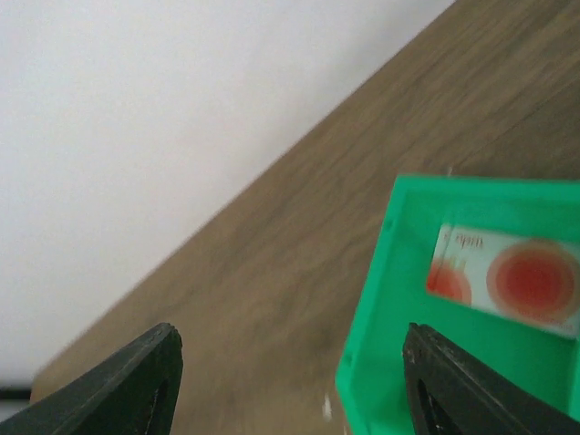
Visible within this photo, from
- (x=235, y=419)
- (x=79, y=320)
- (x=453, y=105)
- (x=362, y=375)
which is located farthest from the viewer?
(x=79, y=320)

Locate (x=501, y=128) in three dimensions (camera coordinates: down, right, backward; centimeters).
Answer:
(-7.4, 17.4, -29.3)

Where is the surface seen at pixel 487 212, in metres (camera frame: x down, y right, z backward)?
(-0.003, 0.126, -0.226)

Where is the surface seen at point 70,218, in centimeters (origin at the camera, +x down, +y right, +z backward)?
(0.1, -27.4, -43.8)

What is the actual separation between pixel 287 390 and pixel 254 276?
0.13 metres

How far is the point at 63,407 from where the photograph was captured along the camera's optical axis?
5.5 cm

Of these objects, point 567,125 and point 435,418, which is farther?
point 567,125

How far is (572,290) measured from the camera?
0.22m

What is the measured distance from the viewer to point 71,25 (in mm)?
293

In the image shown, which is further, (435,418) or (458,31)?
(458,31)

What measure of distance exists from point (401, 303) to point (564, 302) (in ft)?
0.32

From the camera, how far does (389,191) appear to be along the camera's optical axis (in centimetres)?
34.0

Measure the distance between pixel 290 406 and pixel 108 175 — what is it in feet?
1.04

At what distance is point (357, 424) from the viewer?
22.7cm

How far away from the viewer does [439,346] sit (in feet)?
0.26

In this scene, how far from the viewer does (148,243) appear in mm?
513

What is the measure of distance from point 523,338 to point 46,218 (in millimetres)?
496

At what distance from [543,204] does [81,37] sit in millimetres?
365

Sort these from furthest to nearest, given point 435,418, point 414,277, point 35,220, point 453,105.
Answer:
point 35,220, point 453,105, point 414,277, point 435,418

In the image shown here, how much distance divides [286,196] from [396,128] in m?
0.14

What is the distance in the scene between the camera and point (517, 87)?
0.30 metres

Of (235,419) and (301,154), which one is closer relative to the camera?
(235,419)

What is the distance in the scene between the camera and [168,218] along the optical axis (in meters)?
0.49
